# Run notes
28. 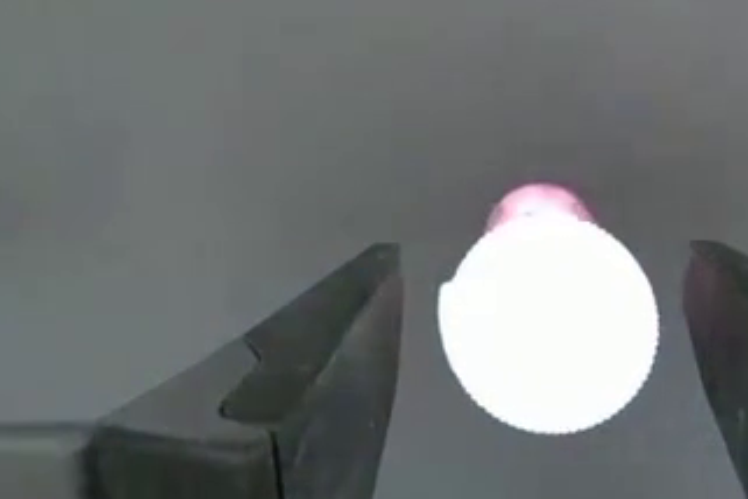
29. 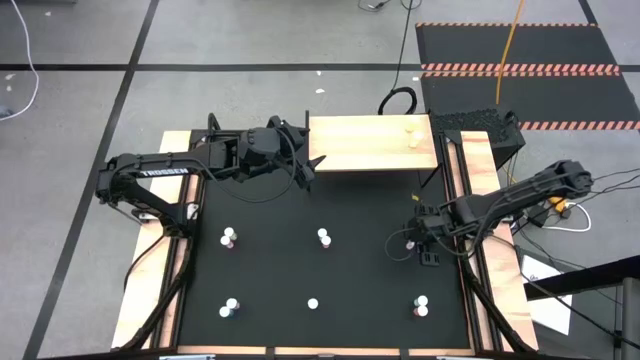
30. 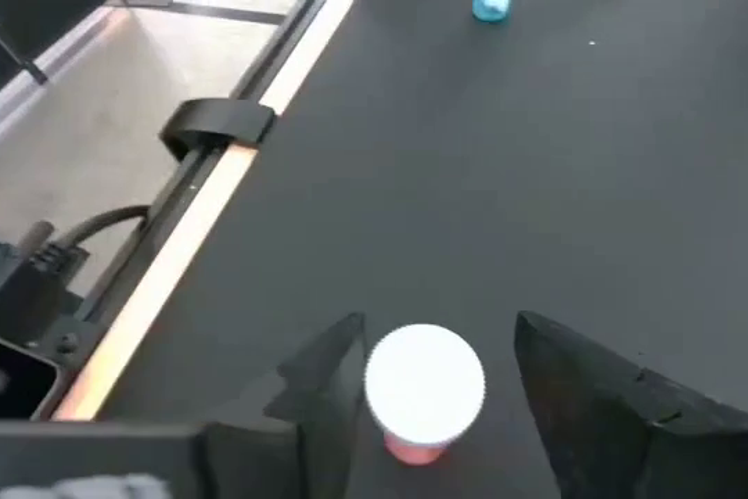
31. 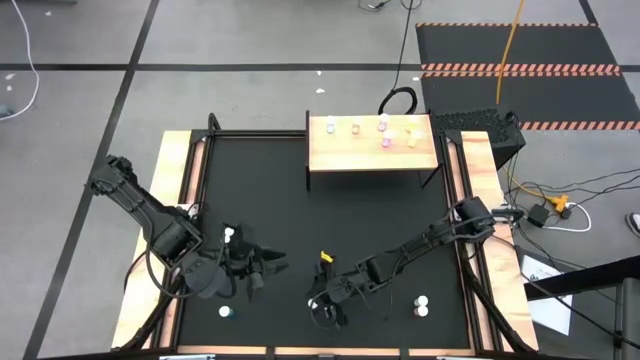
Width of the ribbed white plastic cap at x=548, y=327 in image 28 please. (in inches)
1.1 inches
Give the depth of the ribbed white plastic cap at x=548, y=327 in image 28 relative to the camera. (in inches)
3.7 inches
